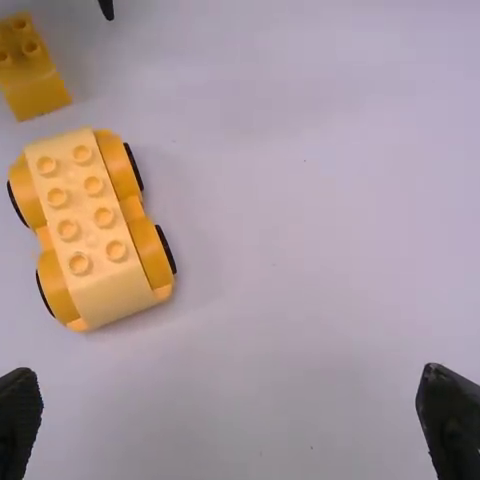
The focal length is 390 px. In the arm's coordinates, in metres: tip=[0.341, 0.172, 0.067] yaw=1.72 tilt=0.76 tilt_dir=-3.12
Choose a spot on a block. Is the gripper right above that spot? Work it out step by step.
Block: pixel (29, 82)
Going straight down, the gripper lands at: (203, 376)
Gap right in the image ≈ -0.096 m
Gap up in the image ≈ 0.150 m
Image right, in the arm's axes = (cos(yaw), sin(yaw)) = (cos(1.72), sin(1.72)) = (-0.149, 0.989)
Image up, in the arm's axes = (-sin(yaw), cos(yaw)) = (-0.989, -0.149)
Move = gap right × image right + gap up × image up = -0.096 × (-0.149, 0.989) + 0.150 × (-0.989, -0.149) = (-0.134, -0.117) m
Goal = tip + move = (0.341, 0.172) + (-0.134, -0.117) = (0.207, 0.055) m
Length of the move = √((-0.134)² + (-0.117)²) = 0.178 m
Lined up (within 0.02 m)? 0.178 ≥ 0.02, so no
